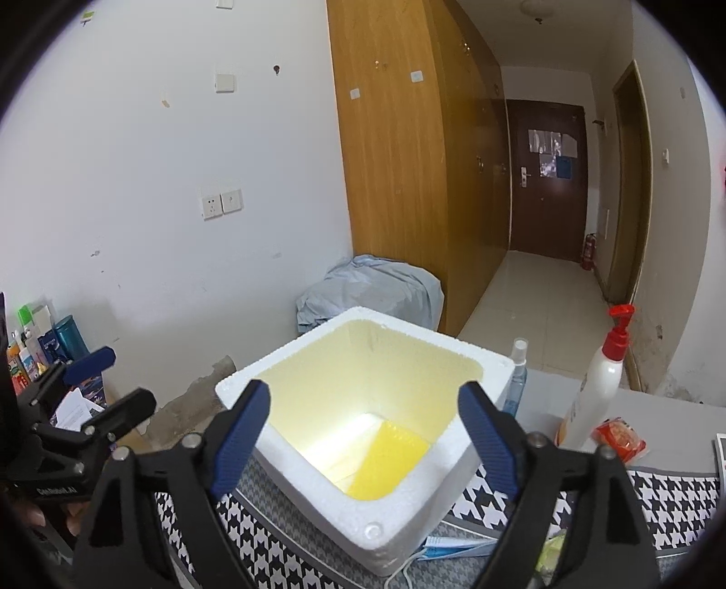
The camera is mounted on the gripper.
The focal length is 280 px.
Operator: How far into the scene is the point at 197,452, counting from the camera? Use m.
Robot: 0.063
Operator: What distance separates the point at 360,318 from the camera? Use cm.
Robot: 28.2
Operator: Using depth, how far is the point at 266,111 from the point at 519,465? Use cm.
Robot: 133.4
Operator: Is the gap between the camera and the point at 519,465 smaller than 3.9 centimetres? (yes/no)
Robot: No
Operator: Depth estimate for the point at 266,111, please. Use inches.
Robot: 36.6
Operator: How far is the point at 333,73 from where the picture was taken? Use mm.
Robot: 1123
